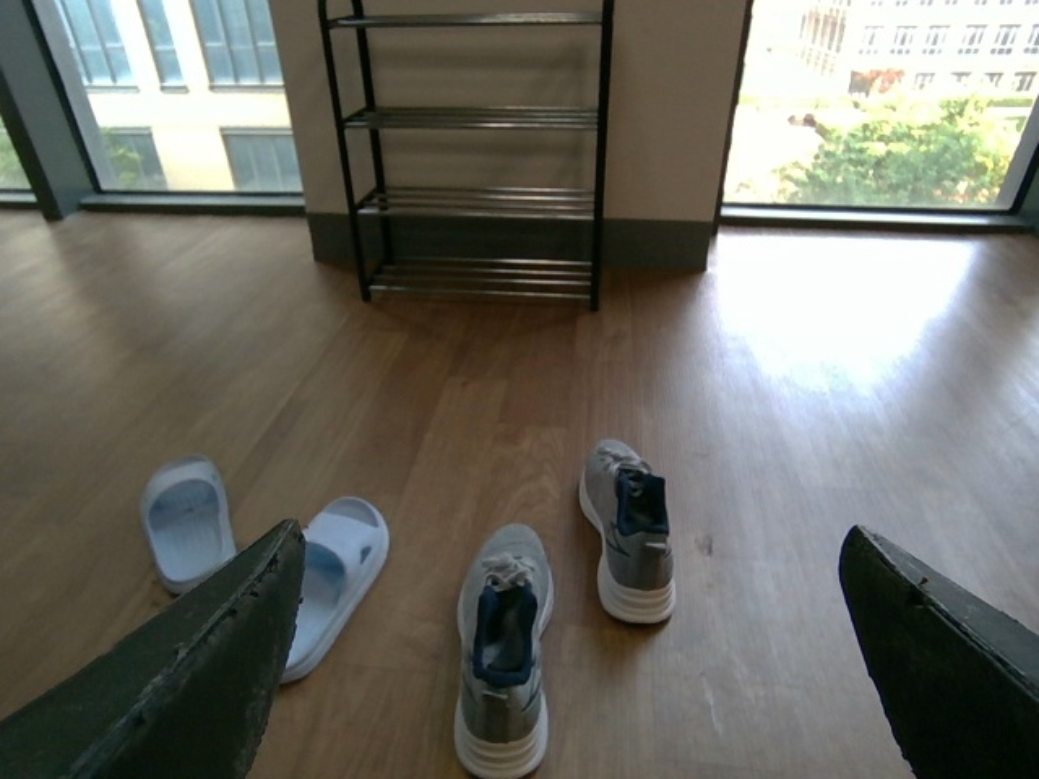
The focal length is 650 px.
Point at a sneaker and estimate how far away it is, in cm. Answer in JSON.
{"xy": [622, 490], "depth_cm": 70.2}
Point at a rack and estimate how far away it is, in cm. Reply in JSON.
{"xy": [564, 275], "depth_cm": 155.3}
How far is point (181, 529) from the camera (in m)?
0.795
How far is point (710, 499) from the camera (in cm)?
85.8
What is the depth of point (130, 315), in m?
1.376
